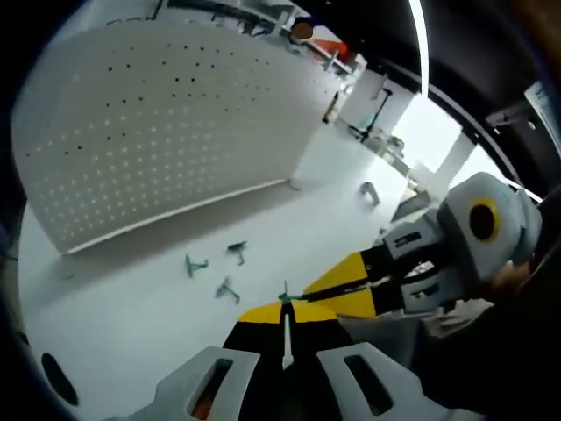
### Depth estimate for pixel (335, 188), please. Use centimeters.
73.3 cm

### Which sits closer to the camera, pixel (346, 269) or pixel (145, 271), in this frame?
pixel (346, 269)

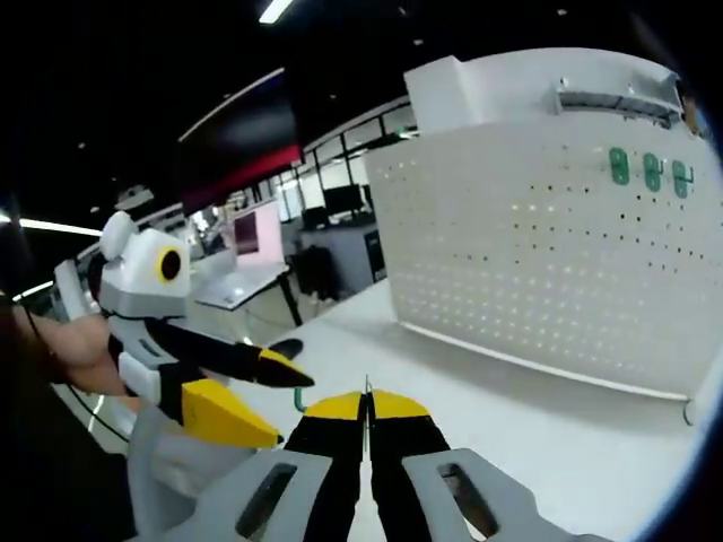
### Depth estimate for pixel (353, 272), please. Use centimeters.
267.7 cm

### Which sits closer to the camera, the pegboard at (565, 261) or pixel (501, 220), in this frame?
the pegboard at (565, 261)

